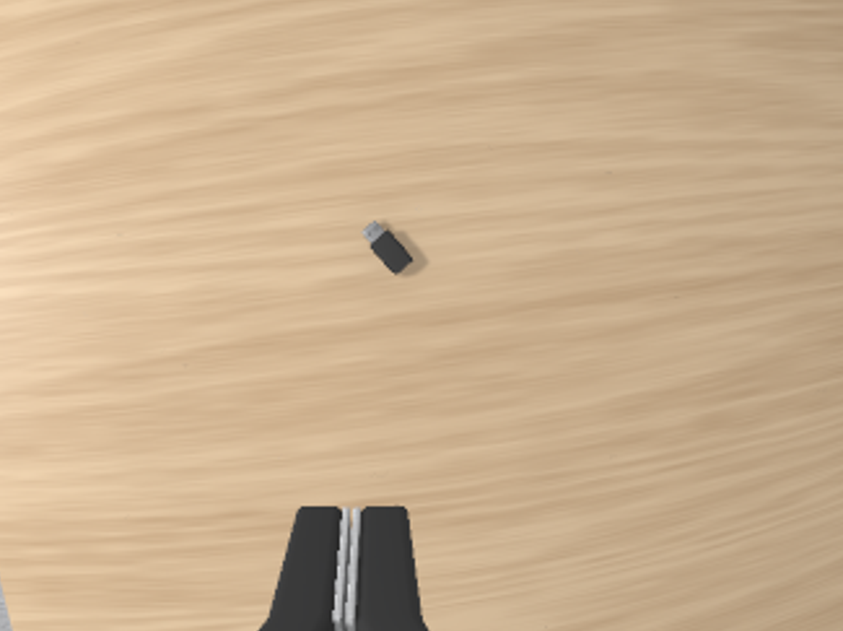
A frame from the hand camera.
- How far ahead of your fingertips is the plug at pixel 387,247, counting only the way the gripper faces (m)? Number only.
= 0.193
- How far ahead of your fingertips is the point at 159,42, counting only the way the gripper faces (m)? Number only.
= 0.238
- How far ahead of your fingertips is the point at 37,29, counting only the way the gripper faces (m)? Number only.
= 0.241
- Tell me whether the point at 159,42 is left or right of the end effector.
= left
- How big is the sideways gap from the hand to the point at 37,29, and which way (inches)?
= left by 6.8
